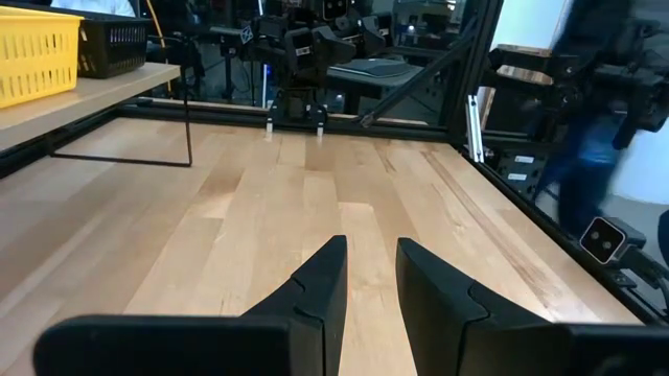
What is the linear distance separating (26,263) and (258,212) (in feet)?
0.751

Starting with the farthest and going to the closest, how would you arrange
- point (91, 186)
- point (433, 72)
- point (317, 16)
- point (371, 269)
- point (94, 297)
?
point (433, 72) → point (317, 16) → point (91, 186) → point (371, 269) → point (94, 297)

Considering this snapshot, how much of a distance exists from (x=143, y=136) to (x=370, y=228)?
471mm

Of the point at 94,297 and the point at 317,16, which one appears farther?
the point at 317,16

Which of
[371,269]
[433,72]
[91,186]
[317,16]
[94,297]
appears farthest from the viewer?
[433,72]

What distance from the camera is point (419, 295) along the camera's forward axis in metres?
0.082

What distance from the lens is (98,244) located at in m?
0.345

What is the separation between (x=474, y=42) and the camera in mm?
678

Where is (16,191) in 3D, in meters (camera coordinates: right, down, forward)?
(-0.395, -0.001, 0.412)

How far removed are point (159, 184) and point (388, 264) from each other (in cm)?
33.3

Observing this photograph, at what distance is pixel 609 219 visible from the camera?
0.409m

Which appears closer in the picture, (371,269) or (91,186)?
(371,269)

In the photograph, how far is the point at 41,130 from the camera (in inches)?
8.98

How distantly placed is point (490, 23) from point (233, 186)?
1.885ft

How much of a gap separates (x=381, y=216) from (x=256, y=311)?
408mm

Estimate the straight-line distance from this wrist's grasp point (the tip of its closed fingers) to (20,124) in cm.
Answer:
24.2

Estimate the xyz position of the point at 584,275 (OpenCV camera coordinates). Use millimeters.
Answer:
(293, 99, 397)

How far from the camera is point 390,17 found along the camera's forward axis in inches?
21.87

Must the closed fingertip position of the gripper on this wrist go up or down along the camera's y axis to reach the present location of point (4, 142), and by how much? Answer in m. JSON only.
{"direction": "up", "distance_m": 0.049}

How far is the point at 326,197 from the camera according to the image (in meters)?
0.495

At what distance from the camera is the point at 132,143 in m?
0.589

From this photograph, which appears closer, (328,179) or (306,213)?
(306,213)

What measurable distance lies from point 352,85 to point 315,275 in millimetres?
1117

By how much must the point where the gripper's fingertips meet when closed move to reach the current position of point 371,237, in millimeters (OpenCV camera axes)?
(32, 37, 307)

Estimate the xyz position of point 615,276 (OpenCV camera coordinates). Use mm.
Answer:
(321, 97, 387)

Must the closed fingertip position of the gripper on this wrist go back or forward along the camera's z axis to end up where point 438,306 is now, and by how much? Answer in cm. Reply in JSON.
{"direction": "back", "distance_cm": 3.9}

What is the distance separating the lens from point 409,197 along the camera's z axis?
0.526m
